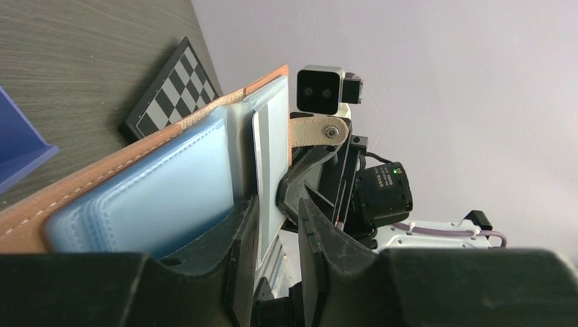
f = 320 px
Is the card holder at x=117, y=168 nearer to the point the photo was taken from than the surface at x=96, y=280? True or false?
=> False
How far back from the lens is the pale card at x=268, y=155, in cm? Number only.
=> 15.6
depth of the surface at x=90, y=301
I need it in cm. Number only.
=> 3.0
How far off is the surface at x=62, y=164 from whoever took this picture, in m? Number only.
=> 0.284
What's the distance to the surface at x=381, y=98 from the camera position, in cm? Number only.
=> 76.3
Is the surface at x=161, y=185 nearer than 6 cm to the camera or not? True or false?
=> False
